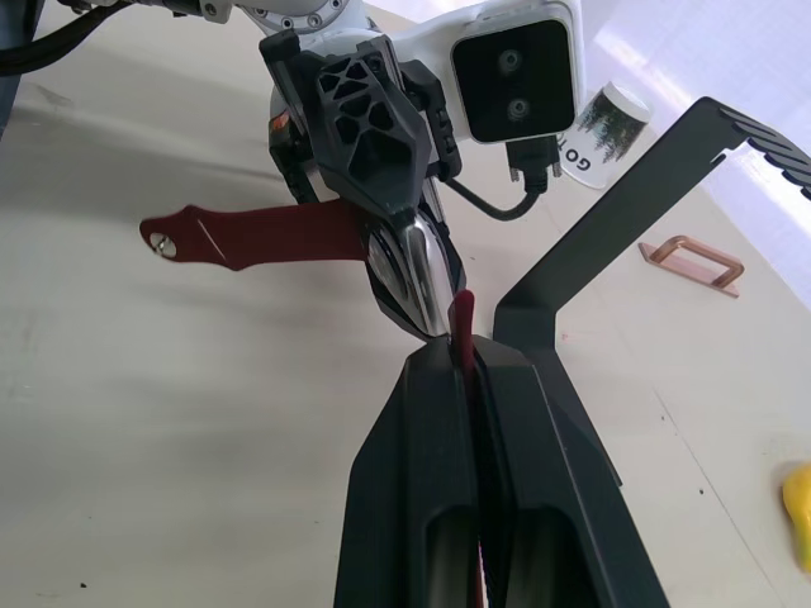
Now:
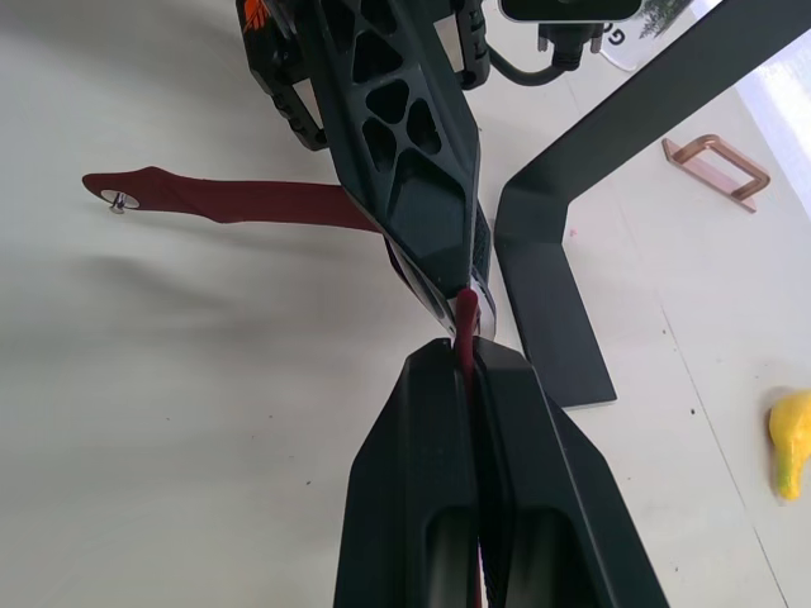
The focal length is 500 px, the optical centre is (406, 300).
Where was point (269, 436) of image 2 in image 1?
[318, 537]
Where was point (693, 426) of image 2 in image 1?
[704, 504]
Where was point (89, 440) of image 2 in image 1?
[179, 547]
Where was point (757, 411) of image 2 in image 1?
[769, 487]
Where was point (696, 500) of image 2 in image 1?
[717, 580]
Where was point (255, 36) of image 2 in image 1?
moved
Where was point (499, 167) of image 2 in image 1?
[492, 288]
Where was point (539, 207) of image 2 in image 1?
[529, 319]
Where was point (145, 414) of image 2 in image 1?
[220, 524]
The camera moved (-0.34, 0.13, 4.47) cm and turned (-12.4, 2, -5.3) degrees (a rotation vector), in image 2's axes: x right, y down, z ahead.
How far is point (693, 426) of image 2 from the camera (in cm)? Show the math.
In image 1: (704, 504)
Lens distortion: small
Without the rotation = (704, 504) rotated by (12.4, -2, 5.3) degrees = (649, 407)
Disparity in x = 649 - 693 = -44 px
Pixels from centre = 649 - 406 = 243 px
Depth = (focal length * move right - pixels from centre * move ahead) / disparity = (500 * (-0.34) - 243 * 4.47) / (-44) = (-170 - 1086.21) / (-44) = -1256.21 / (-44) = 28.6 cm
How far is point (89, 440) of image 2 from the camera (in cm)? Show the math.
In image 1: (179, 547)
Lens distortion: small
Without the rotation = (179, 547) rotated by (12.4, -2, 5.3) degrees = (159, 406)
Disparity in x = 159 - 89 = 70 px
Pixels from centre = 159 - 406 = -247 px
Depth = (focal length * move right - pixels from centre * move ahead) / disparity = (500 * (-0.34) - (-247) * 4.47) / 70 = (-170 - (-1104.09)) / 70 = 934.09 / 70 = 13.3 cm
